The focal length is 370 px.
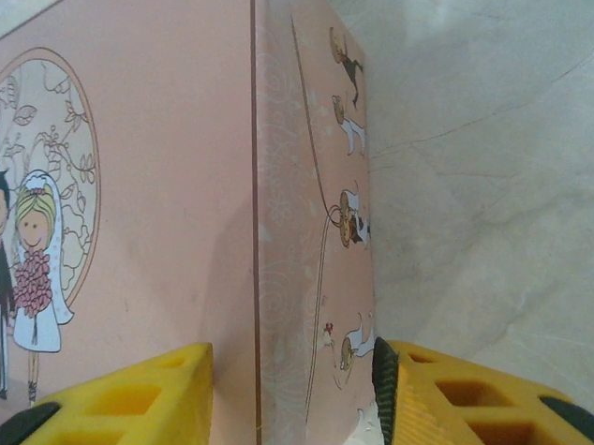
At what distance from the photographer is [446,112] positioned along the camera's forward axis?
15.0 centimetres

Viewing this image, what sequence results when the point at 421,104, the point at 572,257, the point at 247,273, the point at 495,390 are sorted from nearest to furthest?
the point at 495,390 < the point at 247,273 < the point at 572,257 < the point at 421,104

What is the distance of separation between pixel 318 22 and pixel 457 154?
7.4 cm

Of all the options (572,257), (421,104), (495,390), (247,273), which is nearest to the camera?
(495,390)

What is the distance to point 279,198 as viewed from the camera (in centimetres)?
9.1

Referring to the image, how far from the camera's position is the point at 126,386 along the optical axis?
2.75 inches

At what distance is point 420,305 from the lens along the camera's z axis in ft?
0.497

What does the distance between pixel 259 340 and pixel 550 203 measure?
115 mm

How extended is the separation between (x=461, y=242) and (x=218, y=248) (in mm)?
100

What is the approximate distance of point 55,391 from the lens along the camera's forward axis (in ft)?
0.424

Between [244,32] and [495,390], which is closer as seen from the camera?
[495,390]

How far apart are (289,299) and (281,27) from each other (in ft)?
0.232

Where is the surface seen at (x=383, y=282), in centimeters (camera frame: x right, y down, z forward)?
(3.7, 2.6, 15.9)

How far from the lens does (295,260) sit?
9.6 centimetres

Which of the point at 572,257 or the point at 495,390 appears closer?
the point at 495,390

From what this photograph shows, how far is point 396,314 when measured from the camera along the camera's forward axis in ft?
0.511

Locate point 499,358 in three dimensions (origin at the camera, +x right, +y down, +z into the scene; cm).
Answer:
(7.6, 5.1, 13.7)

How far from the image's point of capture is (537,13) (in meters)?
0.136

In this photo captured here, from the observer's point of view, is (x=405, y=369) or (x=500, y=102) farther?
(x=500, y=102)

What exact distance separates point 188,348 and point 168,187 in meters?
0.044

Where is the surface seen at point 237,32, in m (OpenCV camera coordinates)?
(-0.015, -0.048, 0.092)

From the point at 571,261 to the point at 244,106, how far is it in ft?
0.400

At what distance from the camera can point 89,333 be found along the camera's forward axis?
0.392 feet
